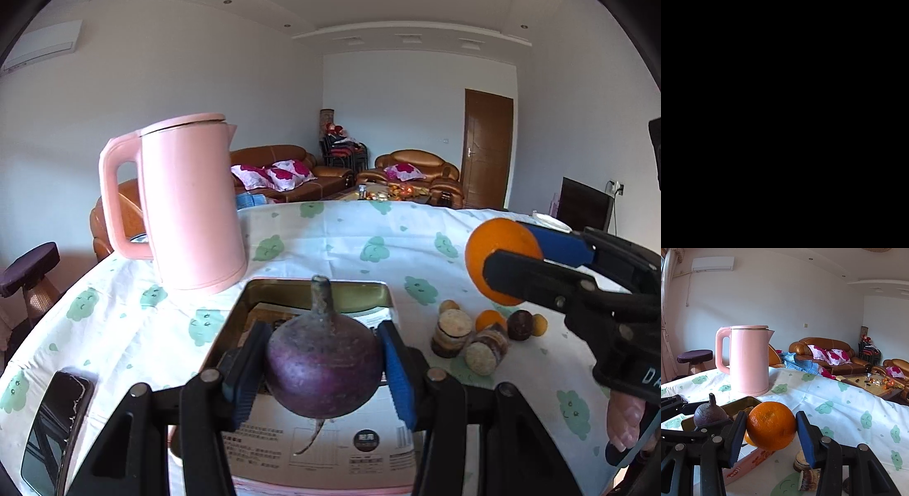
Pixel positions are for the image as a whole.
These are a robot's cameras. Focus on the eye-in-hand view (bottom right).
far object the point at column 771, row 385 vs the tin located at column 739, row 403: the point at column 771, row 385
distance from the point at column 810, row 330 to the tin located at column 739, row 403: 3.02 m
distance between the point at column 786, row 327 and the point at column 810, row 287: 1.25 m
